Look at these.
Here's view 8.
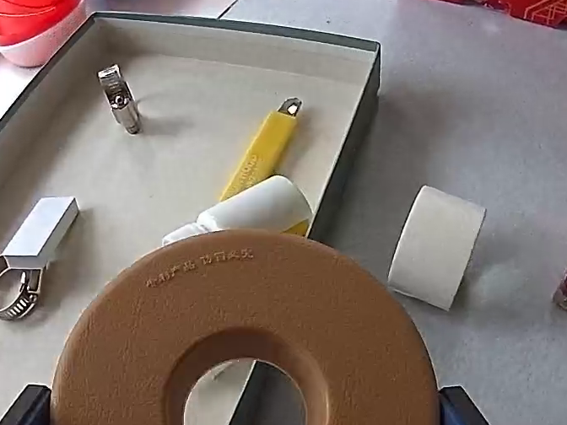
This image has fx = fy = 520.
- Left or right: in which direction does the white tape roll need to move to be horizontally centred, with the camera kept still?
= left
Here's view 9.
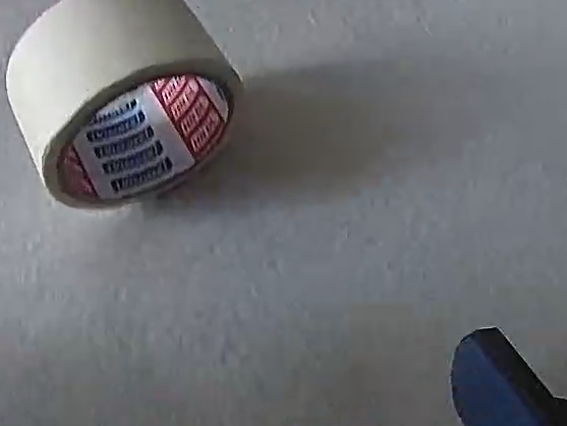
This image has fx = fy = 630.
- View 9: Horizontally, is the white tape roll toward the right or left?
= left
